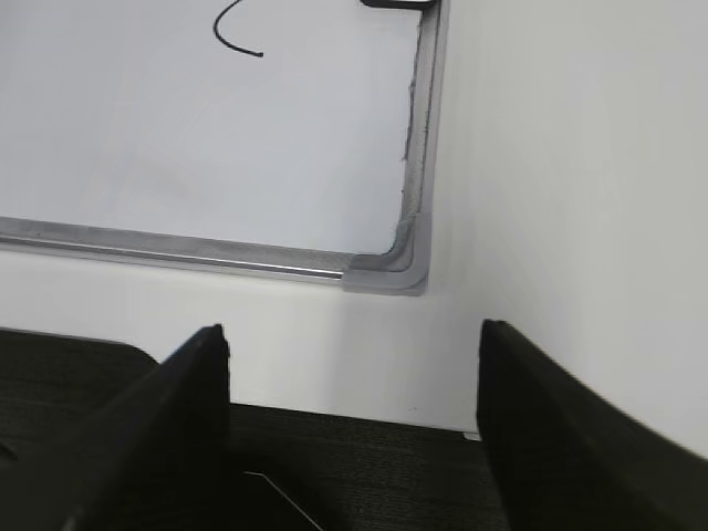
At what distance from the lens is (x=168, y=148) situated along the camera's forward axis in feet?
1.12

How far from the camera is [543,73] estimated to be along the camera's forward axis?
1.168 ft

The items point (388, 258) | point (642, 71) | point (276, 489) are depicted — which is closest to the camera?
point (388, 258)

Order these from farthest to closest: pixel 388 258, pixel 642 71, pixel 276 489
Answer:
pixel 276 489 > pixel 642 71 > pixel 388 258

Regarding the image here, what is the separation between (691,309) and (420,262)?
151 mm

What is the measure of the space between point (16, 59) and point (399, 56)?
258 mm

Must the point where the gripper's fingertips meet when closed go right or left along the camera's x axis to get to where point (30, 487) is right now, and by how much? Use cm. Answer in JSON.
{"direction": "left", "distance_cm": 3.7}

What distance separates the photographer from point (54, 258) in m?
0.33

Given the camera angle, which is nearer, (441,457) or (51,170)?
(51,170)

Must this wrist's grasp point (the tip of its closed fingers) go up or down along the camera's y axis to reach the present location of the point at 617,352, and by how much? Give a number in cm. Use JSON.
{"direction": "down", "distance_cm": 3.3}

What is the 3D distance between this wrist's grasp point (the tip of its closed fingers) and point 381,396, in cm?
18.3

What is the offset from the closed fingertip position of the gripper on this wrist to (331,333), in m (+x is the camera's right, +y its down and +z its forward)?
(-0.013, 0.025, 0.186)

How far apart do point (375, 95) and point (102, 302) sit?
8.17 inches

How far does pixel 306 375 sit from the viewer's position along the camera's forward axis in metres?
0.30

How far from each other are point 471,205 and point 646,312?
0.11 meters

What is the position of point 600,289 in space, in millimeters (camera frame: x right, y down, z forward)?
(138, 25, 309)

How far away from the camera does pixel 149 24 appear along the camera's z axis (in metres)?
0.37

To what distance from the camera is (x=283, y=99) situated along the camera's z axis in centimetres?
34.9

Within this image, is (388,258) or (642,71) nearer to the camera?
(388,258)

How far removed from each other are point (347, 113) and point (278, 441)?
80.6 centimetres

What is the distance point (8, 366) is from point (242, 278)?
1.00 m

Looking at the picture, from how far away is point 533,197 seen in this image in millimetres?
328

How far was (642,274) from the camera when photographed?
12.20 inches

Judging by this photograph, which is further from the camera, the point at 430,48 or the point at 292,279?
the point at 430,48

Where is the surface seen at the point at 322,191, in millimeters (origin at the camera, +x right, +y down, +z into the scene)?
(-21, -32, 327)

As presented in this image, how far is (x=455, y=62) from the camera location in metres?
0.36

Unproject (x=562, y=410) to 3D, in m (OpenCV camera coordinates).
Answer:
(0.031, 0.025, 0.082)
